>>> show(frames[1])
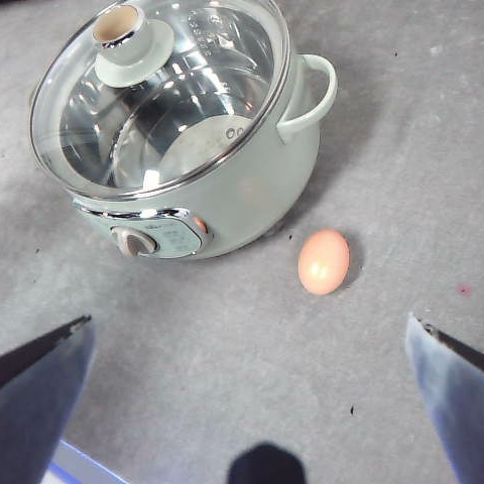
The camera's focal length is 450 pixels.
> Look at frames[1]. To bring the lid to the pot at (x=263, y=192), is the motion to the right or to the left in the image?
right
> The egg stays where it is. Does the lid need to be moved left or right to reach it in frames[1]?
right
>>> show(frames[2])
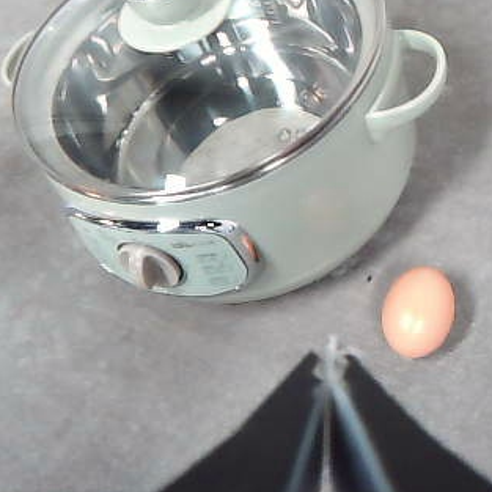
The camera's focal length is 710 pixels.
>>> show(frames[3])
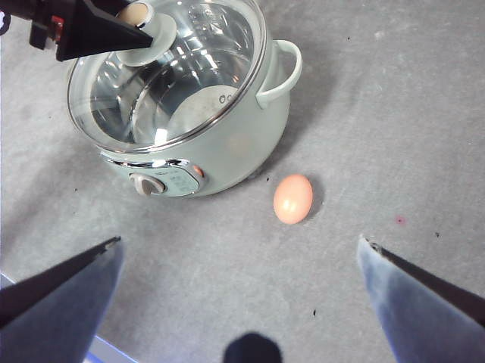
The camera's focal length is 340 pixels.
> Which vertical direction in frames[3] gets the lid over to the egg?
down
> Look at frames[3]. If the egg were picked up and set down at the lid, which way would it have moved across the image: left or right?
left
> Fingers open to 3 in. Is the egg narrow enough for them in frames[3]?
yep
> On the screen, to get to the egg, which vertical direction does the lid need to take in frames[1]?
down
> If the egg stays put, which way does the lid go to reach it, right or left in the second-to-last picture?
right
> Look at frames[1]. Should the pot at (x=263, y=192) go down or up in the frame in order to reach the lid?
up
